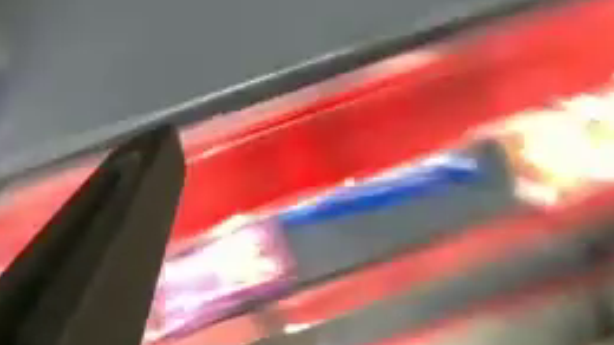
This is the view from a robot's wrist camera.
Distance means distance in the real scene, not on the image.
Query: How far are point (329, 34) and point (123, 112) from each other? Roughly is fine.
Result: 7 centimetres.
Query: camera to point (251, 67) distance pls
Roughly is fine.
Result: 24 centimetres.
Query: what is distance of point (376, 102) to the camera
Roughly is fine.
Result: 24 centimetres.
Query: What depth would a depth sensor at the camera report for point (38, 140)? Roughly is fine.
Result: 25 centimetres.
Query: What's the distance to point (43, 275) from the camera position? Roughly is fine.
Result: 10 centimetres.
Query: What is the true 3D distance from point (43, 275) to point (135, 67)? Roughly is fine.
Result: 16 centimetres.
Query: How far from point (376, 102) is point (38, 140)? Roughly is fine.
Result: 10 centimetres.
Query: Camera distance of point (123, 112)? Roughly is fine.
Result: 25 centimetres.
